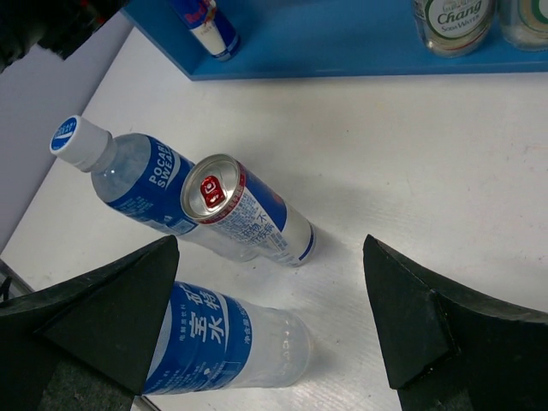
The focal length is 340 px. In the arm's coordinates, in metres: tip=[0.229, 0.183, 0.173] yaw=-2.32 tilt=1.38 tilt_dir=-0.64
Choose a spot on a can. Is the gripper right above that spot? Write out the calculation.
Can: pixel (223, 197)
Spot straight below the gripper: (378, 305)
Offset right in the picture ≈ -0.058 m
Offset up in the picture ≈ 0.055 m
Picture right, in the arm's axes = (cos(yaw), sin(yaw)) = (cos(-2.32), sin(-2.32)) = (-0.681, -0.732)
Picture up, in the arm's axes = (-sin(yaw), cos(yaw)) = (0.732, -0.681)
Move = offset right × picture right + offset up × picture up = -0.058 × (-0.681, -0.732) + 0.055 × (0.732, -0.681) = (0.080, 0.005) m
New position = tip + move = (0.229, 0.183) + (0.080, 0.005) = (0.309, 0.188) m
Distance to move = √(0.080² + 0.005²) = 0.080 m
Lined up (within 0.02 m)? 0.080 ≥ 0.02, so no
